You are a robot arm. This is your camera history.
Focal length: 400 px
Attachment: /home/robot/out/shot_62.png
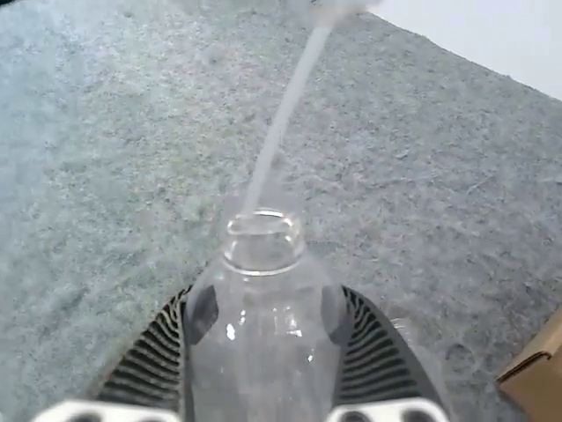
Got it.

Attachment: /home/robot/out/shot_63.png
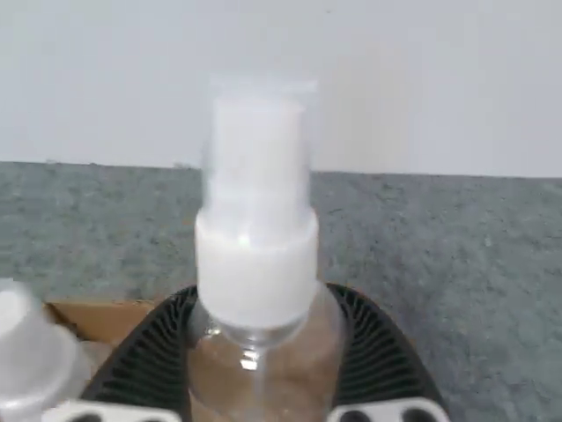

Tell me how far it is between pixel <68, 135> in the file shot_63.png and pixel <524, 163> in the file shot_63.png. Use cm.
43.4 centimeters
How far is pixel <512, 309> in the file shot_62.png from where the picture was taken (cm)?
22.2 centimeters
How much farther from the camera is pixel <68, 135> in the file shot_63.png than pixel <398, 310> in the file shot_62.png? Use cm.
14.2 centimeters
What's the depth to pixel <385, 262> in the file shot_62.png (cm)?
23.8 centimeters
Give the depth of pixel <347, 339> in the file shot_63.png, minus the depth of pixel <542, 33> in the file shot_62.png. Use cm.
-24.0 centimeters
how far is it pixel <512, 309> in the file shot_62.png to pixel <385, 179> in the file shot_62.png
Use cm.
11.0 centimeters
